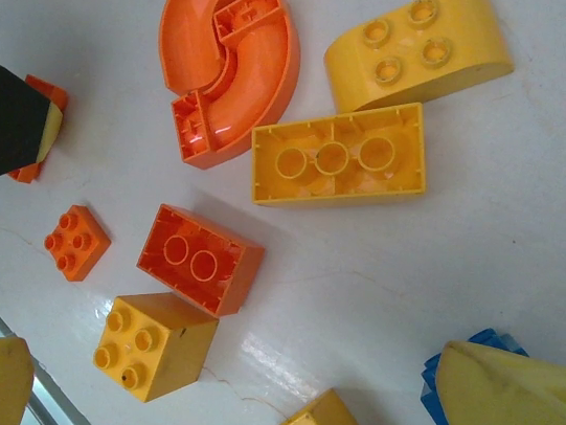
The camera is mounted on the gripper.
What's the horizontal direction, as seen in this image, that the long yellow brick at [338, 156] should be moved to line up with the gripper? Return JSON. -> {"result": "left"}
Which way, closer to the camera or farther from it, must the rounded yellow brick at [420, 46] be carried to arrive at the small orange square brick at [76, 241]? Return JSON. -> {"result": "farther"}
Tell me whether the small orange square brick at [76, 241] is left or right of the rounded yellow brick at [420, 46] in the image. Return JSON. -> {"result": "left"}
Looking at the frame, which way is the yellow cube at [153, 344] from the long yellow brick at [338, 156], up or down? Return JSON. -> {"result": "down"}
What camera-frame translation would place the rounded yellow brick at [420, 46] exactly where the hollow orange brick at [200, 259] is (left/right, up/down, forward/back)? Measure in millimetres. Use signs: + is right and up and forward. Return JSON. -> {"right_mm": -80, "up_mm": -79, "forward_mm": 33}
what side of the yellow cube at [153, 344] is the gripper on, horizontally speaking, in this image? Return JSON. -> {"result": "right"}
If someone slid the long yellow brick at [338, 156] over to the small orange square brick at [76, 241], would it travel up or down in the frame? Return JSON. -> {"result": "down"}
